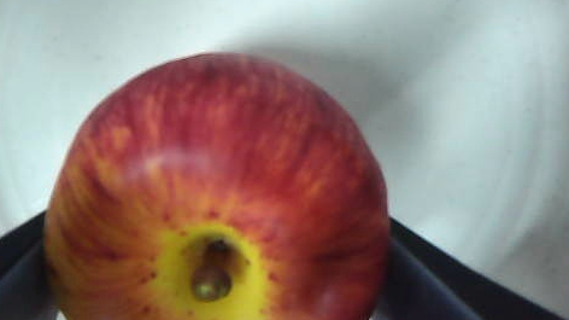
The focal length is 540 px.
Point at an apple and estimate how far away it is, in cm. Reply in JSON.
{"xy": [218, 219], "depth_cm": 8.8}
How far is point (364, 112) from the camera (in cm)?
15.2
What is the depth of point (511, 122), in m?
0.15
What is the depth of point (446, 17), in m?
0.15
